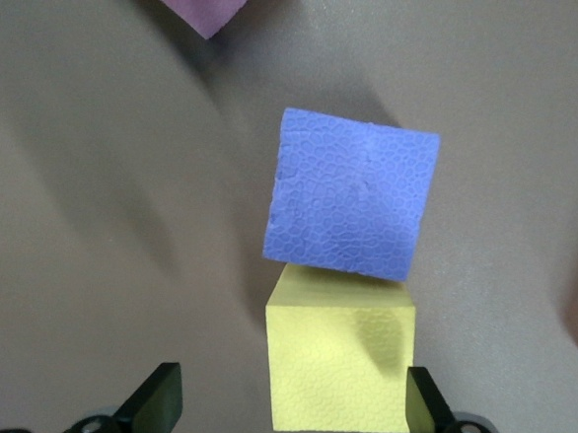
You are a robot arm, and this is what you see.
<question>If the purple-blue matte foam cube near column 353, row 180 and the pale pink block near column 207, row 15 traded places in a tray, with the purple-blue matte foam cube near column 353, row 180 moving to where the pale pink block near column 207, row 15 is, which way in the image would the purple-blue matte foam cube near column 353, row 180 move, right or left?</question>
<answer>left</answer>
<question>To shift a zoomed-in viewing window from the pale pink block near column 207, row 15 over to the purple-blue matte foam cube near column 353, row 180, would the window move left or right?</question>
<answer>right</answer>
